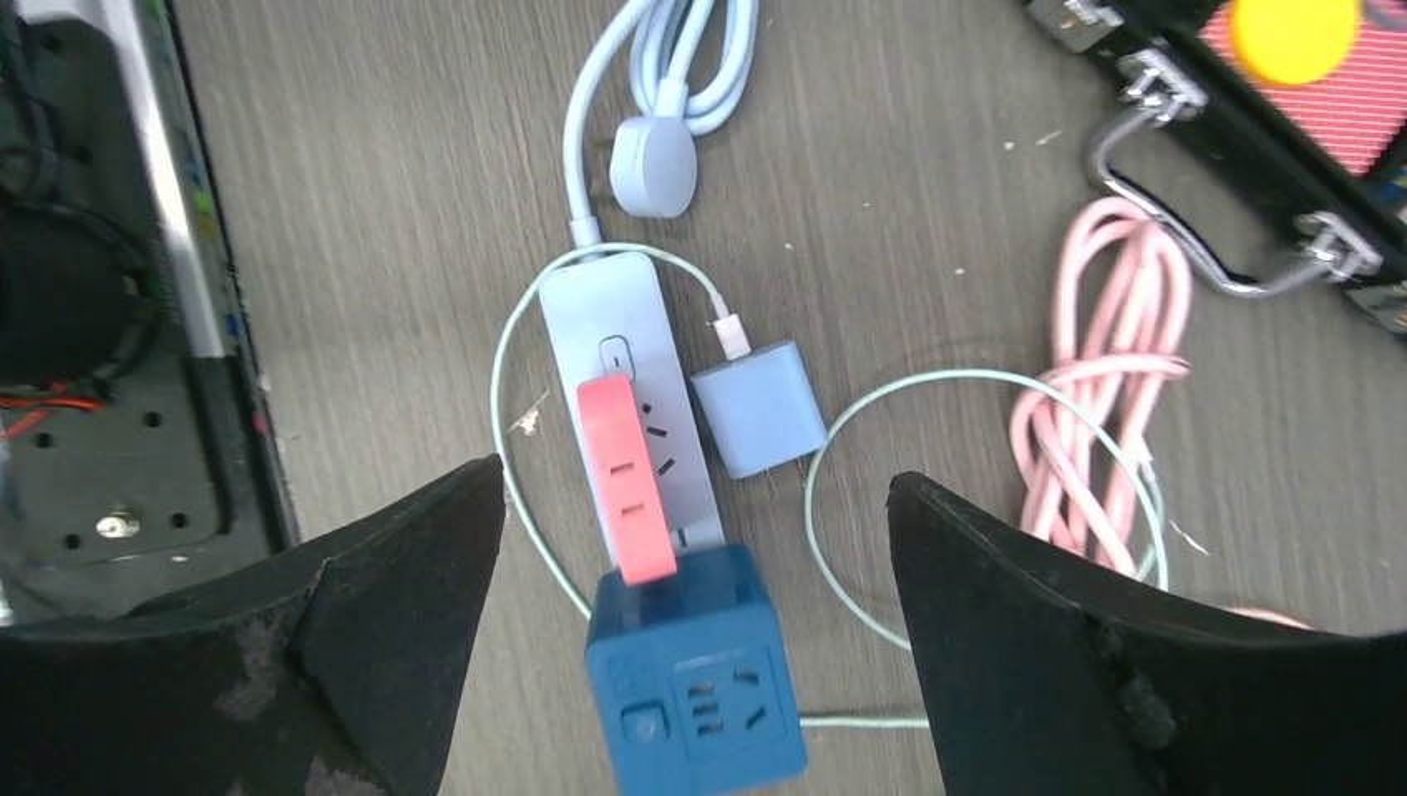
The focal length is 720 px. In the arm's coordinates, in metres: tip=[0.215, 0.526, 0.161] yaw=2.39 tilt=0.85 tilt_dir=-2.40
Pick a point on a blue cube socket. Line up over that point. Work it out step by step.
Blue cube socket: pixel (686, 659)
Where the gripper would land: (671, 432)
Gap right in the image ≈ 0.002 m
Gap up in the image ≈ -0.062 m
Image right, in the arm's axes = (cos(yaw), sin(yaw)) = (cos(2.39), sin(2.39)) = (-0.731, 0.683)
Image up, in the arm's axes = (-sin(yaw), cos(yaw)) = (-0.683, -0.731)
Move = gap right × image right + gap up × image up = 0.002 × (-0.731, 0.683) + (-0.062) × (-0.683, -0.731) = (0.041, 0.047) m
Goal = tip + move = (0.215, 0.526) + (0.041, 0.047) = (0.256, 0.573) m
Distance to move = √(0.041² + 0.047²) = 0.062 m
Lined up before moving (within 0.02 m)? 0.062 ≥ 0.02, so no
